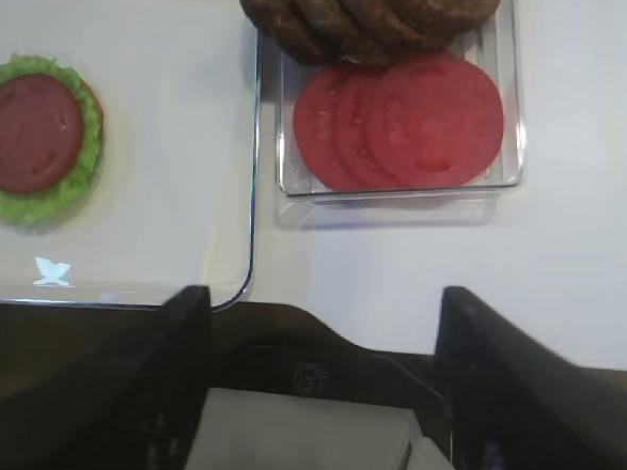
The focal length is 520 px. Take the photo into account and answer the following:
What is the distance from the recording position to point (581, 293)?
0.958ft

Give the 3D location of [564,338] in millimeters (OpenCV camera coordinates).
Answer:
(141, 58, 293)

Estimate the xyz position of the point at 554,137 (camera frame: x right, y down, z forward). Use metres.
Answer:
(0.141, -0.057, 0.301)

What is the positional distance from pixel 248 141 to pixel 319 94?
65mm

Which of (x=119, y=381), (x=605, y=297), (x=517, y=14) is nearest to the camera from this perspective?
(x=119, y=381)

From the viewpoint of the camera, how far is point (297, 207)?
1.111 feet

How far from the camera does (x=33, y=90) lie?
0.364 meters

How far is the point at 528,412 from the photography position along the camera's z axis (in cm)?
7.3

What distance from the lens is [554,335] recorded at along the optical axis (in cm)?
29.4

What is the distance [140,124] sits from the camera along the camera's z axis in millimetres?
372

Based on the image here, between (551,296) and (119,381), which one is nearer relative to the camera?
(119,381)

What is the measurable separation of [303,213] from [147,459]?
257 millimetres

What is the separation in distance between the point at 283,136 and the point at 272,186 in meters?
0.034

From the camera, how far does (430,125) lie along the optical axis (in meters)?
0.296

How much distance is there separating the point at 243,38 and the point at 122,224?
0.505ft

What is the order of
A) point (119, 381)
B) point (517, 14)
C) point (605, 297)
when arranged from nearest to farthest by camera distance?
point (119, 381) → point (605, 297) → point (517, 14)

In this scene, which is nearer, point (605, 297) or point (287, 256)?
point (605, 297)

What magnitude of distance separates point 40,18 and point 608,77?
40.0 cm

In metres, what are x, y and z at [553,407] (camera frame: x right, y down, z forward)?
(0.031, 0.022, 0.068)

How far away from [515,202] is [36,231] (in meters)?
0.331

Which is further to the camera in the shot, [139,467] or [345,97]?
[345,97]

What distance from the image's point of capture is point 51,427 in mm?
63

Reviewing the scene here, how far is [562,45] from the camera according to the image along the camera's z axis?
0.996 feet
